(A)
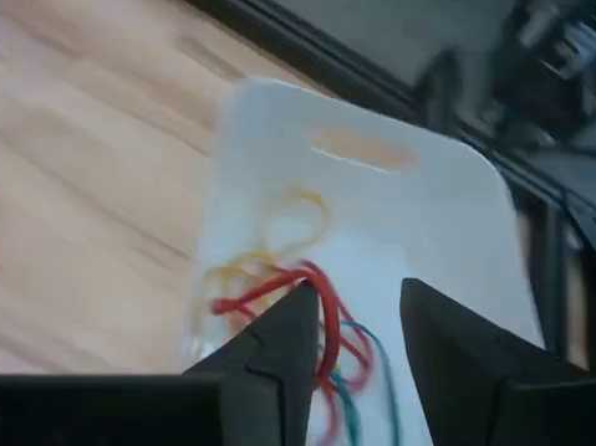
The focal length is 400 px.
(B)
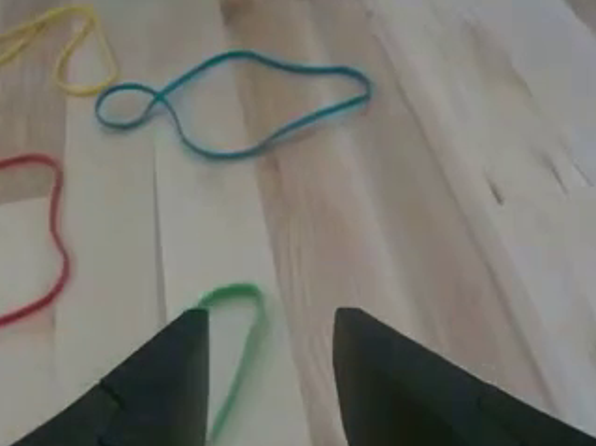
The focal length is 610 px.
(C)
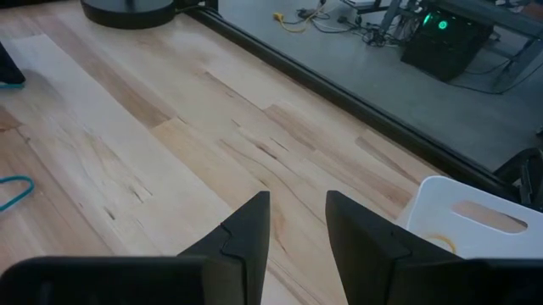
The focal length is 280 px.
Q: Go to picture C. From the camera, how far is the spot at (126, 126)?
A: 12.3 in
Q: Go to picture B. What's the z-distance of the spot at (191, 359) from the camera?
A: 3.3 in
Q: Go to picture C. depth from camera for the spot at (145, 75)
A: 15.0 in
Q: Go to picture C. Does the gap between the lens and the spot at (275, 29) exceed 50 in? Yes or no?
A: yes
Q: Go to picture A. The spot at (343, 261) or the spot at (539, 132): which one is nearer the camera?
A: the spot at (343, 261)
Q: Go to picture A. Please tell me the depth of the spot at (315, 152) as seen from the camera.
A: 8.2 in
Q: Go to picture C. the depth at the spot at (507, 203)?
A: 8.6 in
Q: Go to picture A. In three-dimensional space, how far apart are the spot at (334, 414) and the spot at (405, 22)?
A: 88.4 in
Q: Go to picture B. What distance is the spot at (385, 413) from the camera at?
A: 3.3 in
